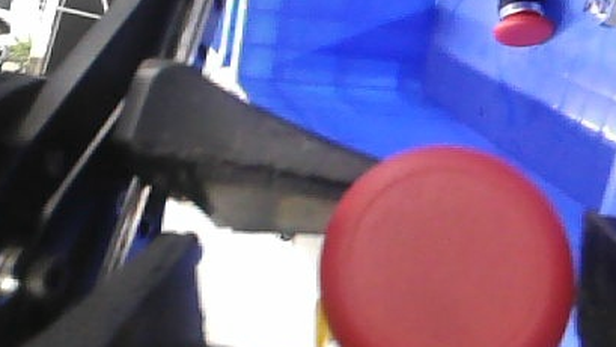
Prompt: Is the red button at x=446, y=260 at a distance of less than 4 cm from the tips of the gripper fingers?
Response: Yes.

